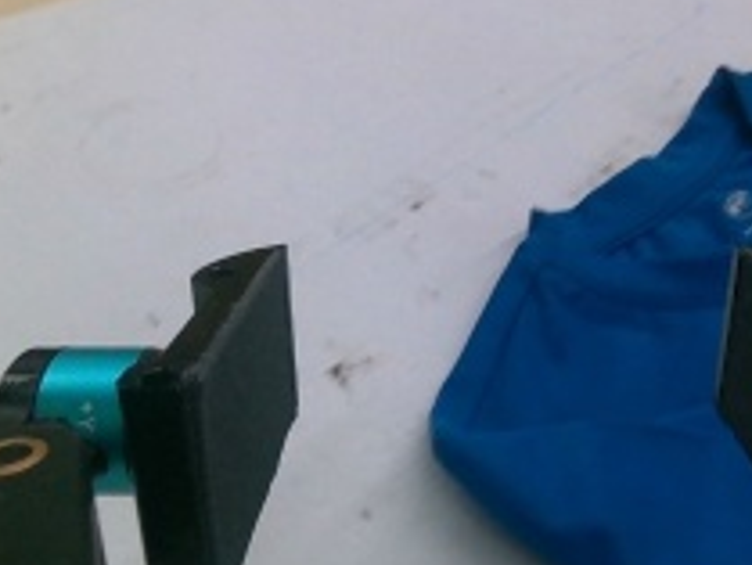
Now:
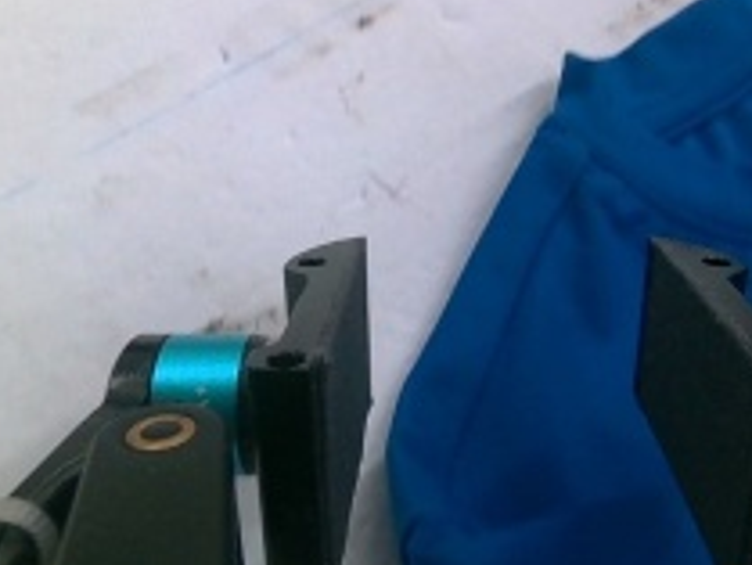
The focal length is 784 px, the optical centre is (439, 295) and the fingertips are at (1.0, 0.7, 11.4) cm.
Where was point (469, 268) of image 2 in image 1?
[474, 327]
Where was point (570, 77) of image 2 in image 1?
[533, 222]
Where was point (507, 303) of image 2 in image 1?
[496, 344]
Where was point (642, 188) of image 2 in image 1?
[579, 278]
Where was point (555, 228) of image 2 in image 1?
[525, 303]
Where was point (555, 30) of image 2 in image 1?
[534, 198]
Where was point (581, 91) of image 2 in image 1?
[538, 228]
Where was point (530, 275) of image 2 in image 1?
[511, 329]
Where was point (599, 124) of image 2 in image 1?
[550, 245]
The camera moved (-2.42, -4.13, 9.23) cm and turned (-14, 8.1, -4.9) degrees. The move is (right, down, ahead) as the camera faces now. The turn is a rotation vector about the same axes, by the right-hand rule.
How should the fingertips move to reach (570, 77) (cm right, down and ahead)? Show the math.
Same point in image 1: (533, 222)
Lens distortion: small
Without the rotation = (533, 222) rotated by (14, -8.1, 4.9) degrees = (438, 26)
Shift in x = 438 − 570 = -132 px
Pixels from centre = 438 − 439 = -1 px
Depth = (focal length × move right − pixels from centre × move ahead) ÷ shift = (784 × (-2.42) − (-1) × 9.23) ÷ (-132) = (-1897.28 − (-9.23)) ÷ (-132) = -1888.05 ÷ (-132) = 14.3 cm
Right of the camera = (x − centre x) × depth ÷ focal length = (570 − 439) × 14.3 ÷ 784 = 2.4 cm
Down from the camera = (y − centre y) × depth ÷ focal length = (77 − 295) × 14.3 ÷ 784 = -4.0 cm
Offset = (right, down, depth) − fingertips = (2.4, -4.0, 14.3) − (1.0, 0.7, 11.4) = (1.4, -4.7, 2.9) cm
Between the fingers? no
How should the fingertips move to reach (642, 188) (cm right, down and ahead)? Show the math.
Same point in image 1: (579, 278)
Lens distortion: small
Without the rotation = (579, 278) rotated by (14, -8.1, 4.9) degrees = (478, 91)
Shift in x = 478 − 642 = -164 px
Pixels from centre = 478 − 439 = 39 px
Depth = (focal length × move right − pixels from centre × move ahead) ÷ shift = (784 × (-2.42) − 39 × 9.23) ÷ (-164) = (-1897.28 − 359.97) ÷ (-164) = -2257.25 ÷ (-164) = 13.8 cm
Right of the camera = (x − centre x) × depth ÷ focal length = (642 − 439) × 13.8 ÷ 784 = 3.6 cm
Down from the camera = (y − centre y) × depth ÷ focal length = (188 − 295) × 13.8 ÷ 784 = -1.9 cm
Offset = (right, down, depth) − fingertips = (3.6, -1.9, 13.8) − (1.0, 0.7, 11.4) = (2.6, -2.6, 2.4) cm
Between the fingers? no
